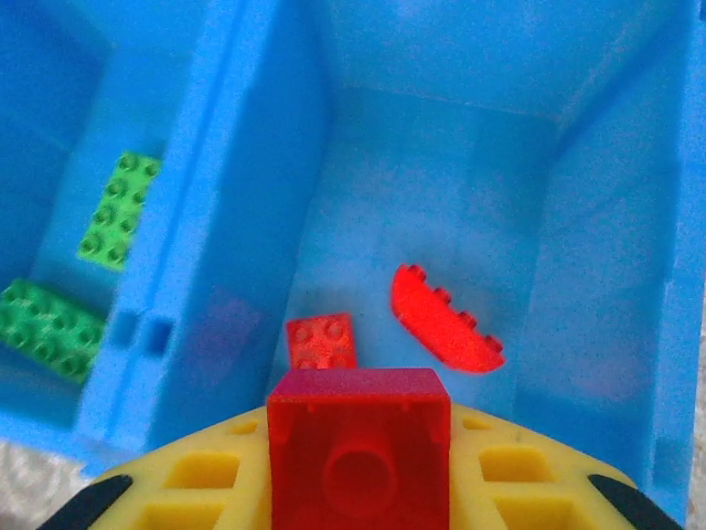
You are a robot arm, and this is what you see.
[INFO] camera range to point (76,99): 10.1in
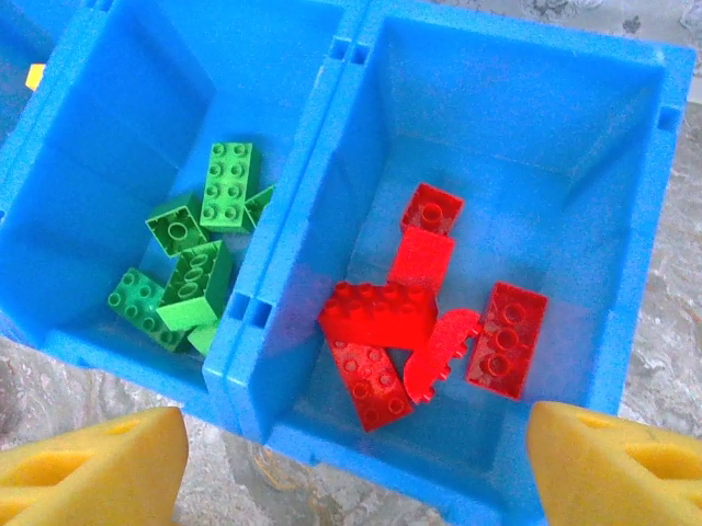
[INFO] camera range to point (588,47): 7.5in
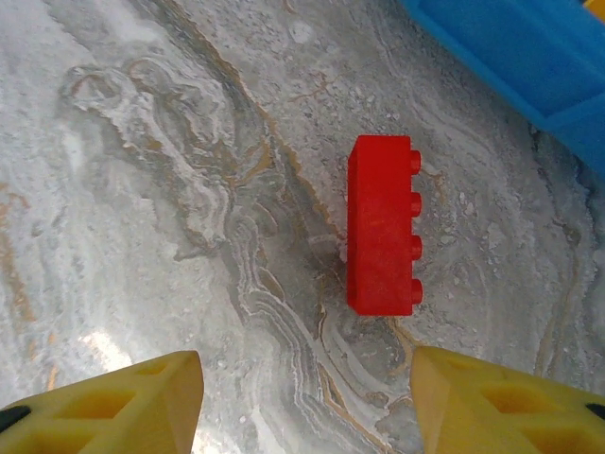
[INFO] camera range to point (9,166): 6.4in
